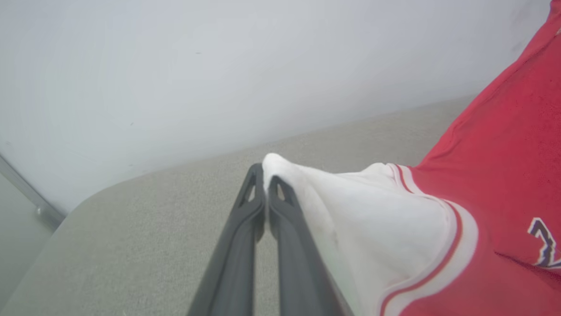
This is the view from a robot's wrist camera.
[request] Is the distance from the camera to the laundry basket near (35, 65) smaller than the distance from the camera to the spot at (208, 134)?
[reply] I don't see any laundry basket in this image.
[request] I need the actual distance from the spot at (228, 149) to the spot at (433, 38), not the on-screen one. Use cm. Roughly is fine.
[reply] It comes to 59 centimeters.
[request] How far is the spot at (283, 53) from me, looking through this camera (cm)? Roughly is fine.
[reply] Approximately 52 centimeters.
